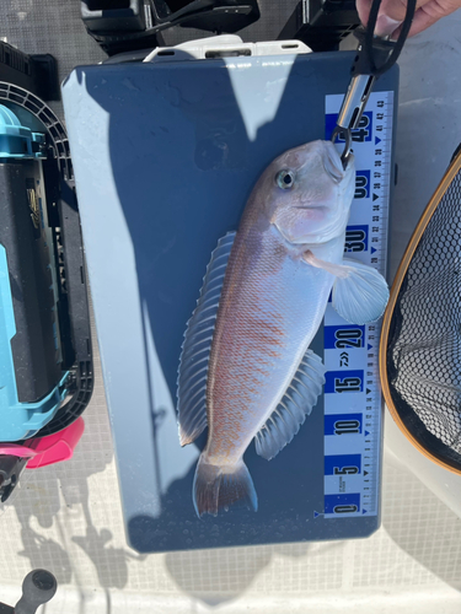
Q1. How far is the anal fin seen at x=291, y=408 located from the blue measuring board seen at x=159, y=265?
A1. 20.6 centimeters

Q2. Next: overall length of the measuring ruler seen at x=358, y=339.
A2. 45.5 centimeters

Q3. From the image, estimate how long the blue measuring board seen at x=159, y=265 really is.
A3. 48.6 centimeters

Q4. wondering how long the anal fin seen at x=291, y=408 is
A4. 12.2 centimeters

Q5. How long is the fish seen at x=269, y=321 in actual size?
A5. 37.9 centimeters

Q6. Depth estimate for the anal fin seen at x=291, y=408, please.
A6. 52.4 centimeters

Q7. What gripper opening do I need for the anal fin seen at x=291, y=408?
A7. 3.3 centimeters

